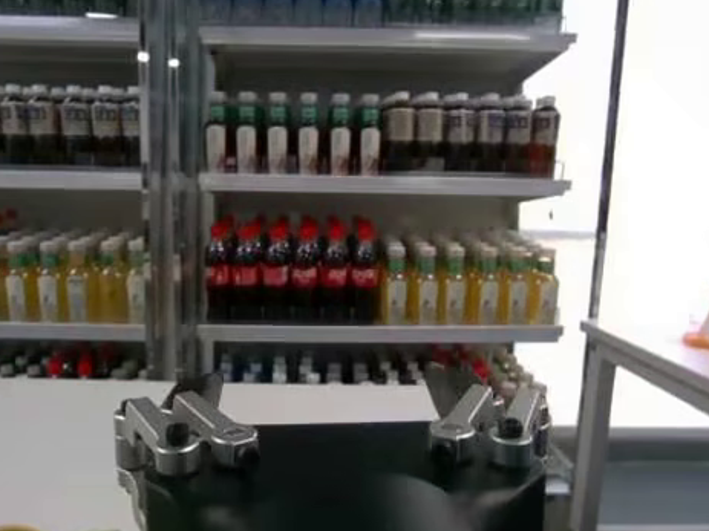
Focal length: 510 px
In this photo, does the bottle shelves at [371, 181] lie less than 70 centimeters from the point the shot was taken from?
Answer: No
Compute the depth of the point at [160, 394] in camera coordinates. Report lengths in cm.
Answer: 63
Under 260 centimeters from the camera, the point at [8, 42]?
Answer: Yes
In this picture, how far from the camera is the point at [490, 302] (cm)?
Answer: 124
